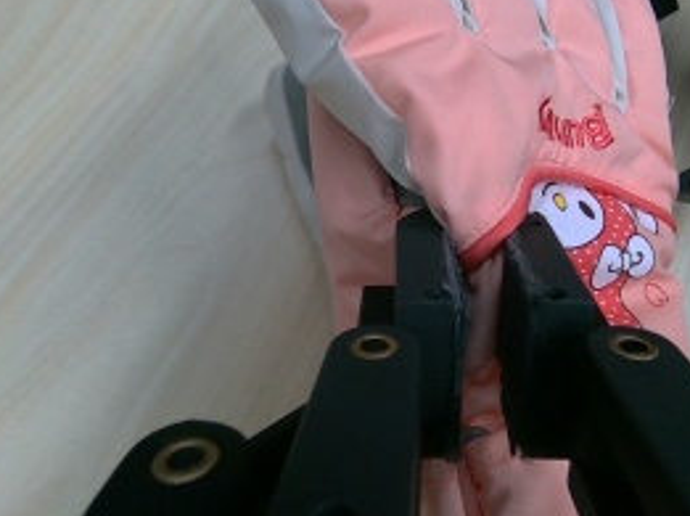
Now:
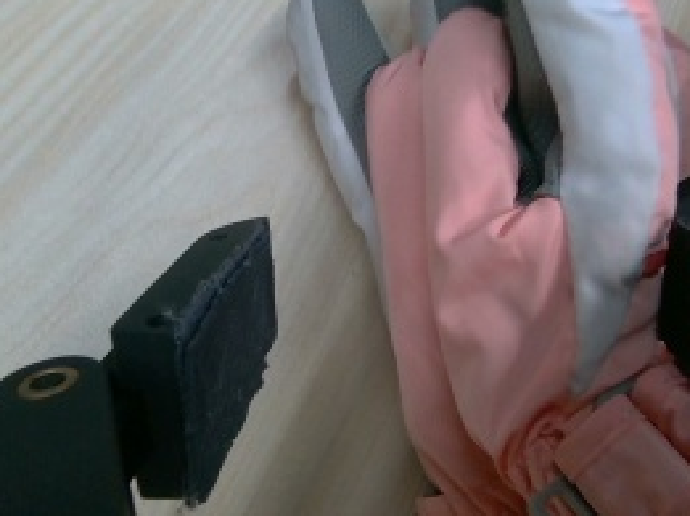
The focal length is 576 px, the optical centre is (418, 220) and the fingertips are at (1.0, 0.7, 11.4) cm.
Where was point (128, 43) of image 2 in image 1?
[141, 117]
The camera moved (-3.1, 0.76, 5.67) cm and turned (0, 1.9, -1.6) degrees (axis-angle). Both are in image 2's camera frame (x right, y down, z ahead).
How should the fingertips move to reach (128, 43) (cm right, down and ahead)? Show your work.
Same point in image 1: (141, 117)
Lens distortion: small
Without the rotation = (141, 117) rotated by (0, -1.9, 1.6) degrees = (120, 107)
Disparity in y = 107 − 43 = 64 px
Pixels from centre = 107 − 220 = -113 px
Depth = (focal length × move down − pixels from centre × move ahead) ÷ disparity = (576 × 0.76 − (-113) × 5.67) ÷ 64 = (437.76 − (-640.71)) ÷ 64 = 1078.47 ÷ 64 = 16.9 cm
Right of the camera = (x − centre x) × depth ÷ focal length = (128 − 418) × 16.9 ÷ 576 = -8.5 cm
Down from the camera = (y − centre y) × depth ÷ focal length = (43 − 220) × 16.9 ÷ 576 = -5.2 cm
From the fingertips = (right, down, depth) − fingertips = (-8.5, -5.2, 16.9) − (1.0, 0.7, 11.4) = (-9.5, -5.9, 5.5) cm
If I closed now, would that point be between the fingertips? no
